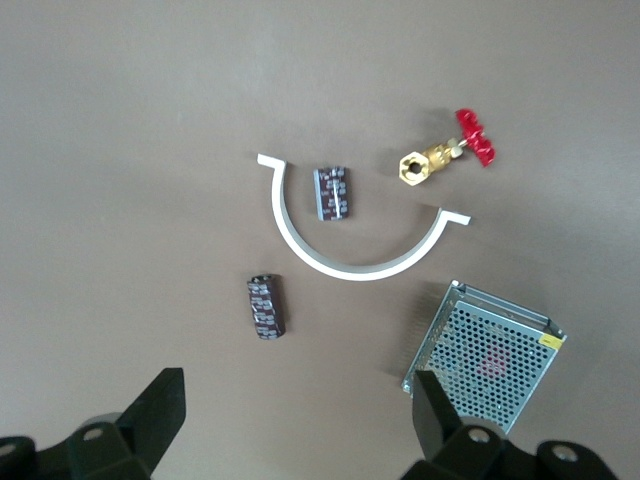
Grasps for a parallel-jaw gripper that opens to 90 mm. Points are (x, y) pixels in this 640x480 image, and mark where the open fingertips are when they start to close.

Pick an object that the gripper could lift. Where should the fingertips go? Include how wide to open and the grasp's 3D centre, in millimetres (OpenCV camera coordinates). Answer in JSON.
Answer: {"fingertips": [[247, 306], [289, 301]], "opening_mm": 47, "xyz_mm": [-57, 62, 405]}

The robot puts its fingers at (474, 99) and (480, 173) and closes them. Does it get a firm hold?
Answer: Yes

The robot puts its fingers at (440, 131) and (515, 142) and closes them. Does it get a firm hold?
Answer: No

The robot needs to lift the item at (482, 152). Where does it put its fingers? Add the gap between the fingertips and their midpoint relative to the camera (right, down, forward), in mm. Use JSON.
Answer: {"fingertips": [[449, 148], [489, 126]], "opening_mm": 36, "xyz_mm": [126, -92, 332]}

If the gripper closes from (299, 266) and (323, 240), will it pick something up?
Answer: Yes

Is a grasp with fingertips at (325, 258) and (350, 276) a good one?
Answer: No

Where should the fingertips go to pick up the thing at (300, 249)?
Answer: [[333, 281], [342, 253]]

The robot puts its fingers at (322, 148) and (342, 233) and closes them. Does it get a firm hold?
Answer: Yes

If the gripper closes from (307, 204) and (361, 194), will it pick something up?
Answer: Yes

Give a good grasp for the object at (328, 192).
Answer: [[307, 194], [359, 190]]

